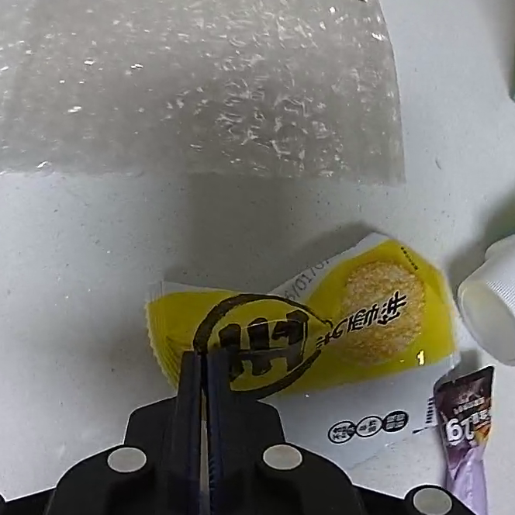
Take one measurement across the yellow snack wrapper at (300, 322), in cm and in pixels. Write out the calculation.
True span ≈ 3.4 cm
Endpoints: (291, 279), (316, 389)
Span in the image = √((316 − 291)² + (389 − 279)²) = 113 px
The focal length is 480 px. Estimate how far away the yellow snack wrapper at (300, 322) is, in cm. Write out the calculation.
Distance from the camera = focal length × true span ÷ span in the image = 480 × 3.4 ÷ 113 = 14.4 cm
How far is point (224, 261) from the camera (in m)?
0.165
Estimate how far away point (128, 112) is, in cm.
17.6
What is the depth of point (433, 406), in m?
0.137
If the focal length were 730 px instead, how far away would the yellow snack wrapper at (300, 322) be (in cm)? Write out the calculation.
Distance from the camera = focal length × true span ÷ span in the image = 730 × 3.4 ÷ 113 = 22.0 cm
